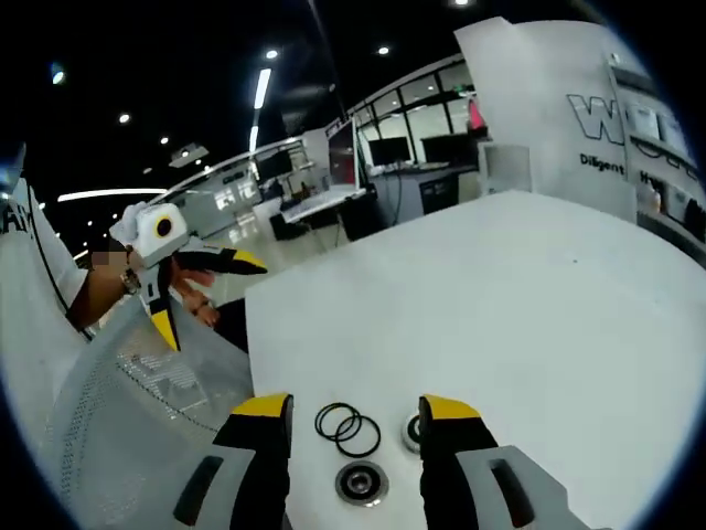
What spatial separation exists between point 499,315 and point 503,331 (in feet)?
0.109

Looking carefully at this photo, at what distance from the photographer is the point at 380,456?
16.5cm

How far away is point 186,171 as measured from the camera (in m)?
3.632

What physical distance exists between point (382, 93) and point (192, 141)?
346.7 cm

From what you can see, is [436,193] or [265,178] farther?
[265,178]

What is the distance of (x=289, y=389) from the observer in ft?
0.839

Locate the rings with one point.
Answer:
(348, 428)

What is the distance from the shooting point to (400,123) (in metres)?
3.351

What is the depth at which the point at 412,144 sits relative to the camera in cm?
343.4

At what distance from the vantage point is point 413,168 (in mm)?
2208

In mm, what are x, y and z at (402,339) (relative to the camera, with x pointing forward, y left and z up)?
(289, -60, -73)

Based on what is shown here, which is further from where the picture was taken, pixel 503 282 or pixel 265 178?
pixel 265 178

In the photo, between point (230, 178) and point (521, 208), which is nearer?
point (521, 208)

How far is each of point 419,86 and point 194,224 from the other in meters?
5.130

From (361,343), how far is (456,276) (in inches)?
8.18

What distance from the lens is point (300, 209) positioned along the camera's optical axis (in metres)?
0.745

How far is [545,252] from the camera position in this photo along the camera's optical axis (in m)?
0.370

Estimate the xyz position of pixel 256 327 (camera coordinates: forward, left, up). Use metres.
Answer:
(0.389, 0.178, -0.081)
